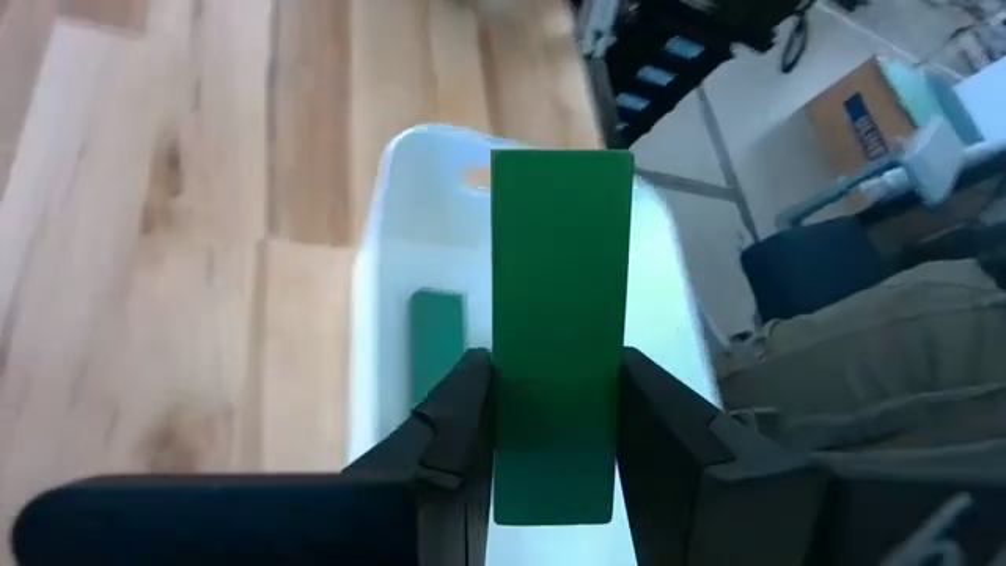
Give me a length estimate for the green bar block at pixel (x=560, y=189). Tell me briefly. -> Best guess, 72mm.
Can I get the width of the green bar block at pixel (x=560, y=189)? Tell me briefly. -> Roughly 24mm.
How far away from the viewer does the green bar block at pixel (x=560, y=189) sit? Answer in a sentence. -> The green bar block at pixel (x=560, y=189) sits about 90mm away.
